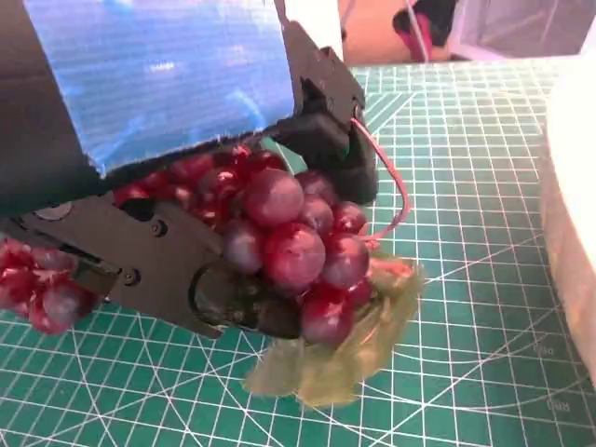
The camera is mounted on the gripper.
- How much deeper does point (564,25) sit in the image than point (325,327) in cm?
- 136.3 cm
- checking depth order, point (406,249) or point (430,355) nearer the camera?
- Point (430,355)
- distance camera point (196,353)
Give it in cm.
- 14.0 cm
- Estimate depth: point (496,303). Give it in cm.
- 13.9 cm
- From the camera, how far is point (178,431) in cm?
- 12.2 cm
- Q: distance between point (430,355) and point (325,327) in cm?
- 4.5 cm
